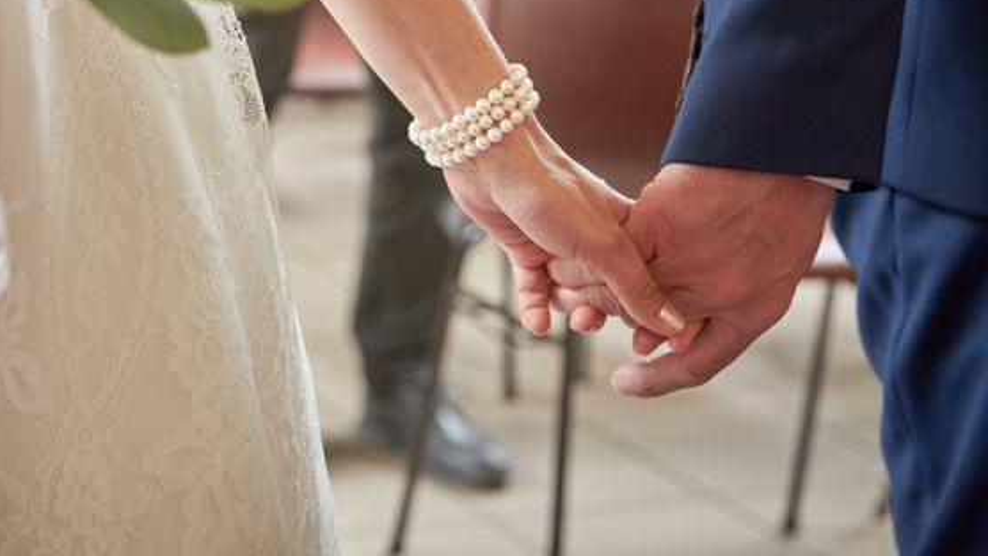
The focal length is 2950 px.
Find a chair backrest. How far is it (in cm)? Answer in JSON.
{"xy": [594, 2], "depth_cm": 386.2}
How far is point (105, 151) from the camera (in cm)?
245.5
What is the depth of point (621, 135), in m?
3.879
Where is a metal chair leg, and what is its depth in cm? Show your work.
Location: (809, 414)
Edges: (788, 537), (832, 279)
Size in pixels = √((832 - 788)² + (537 - 279)²) = 262 px
Actual size ≈ 35.6 cm
Depth = focal length × actual size / size in pixels = 2950 × 35.6 / 262 = 400.8 cm
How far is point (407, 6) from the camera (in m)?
2.616
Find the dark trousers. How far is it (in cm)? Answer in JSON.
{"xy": [391, 155], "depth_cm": 421.1}
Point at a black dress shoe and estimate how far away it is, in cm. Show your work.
Location: (445, 439)
Edges: (368, 398), (507, 476)
Size in pixels = √((507 - 368)² + (476 - 398)²) = 159 px
Actual size ≈ 22.6 cm
Depth = focal length × actual size / size in pixels = 2950 × 22.6 / 159 = 419.3 cm
